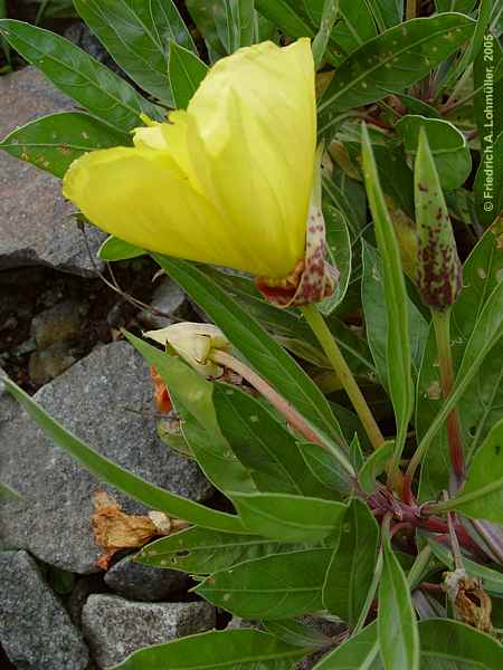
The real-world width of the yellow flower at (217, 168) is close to 6.3 cm.
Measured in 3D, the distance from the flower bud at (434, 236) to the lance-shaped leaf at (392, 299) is 2.3 cm.
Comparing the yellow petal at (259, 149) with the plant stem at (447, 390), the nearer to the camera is the yellow petal.
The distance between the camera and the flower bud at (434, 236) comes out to 38.9 cm.
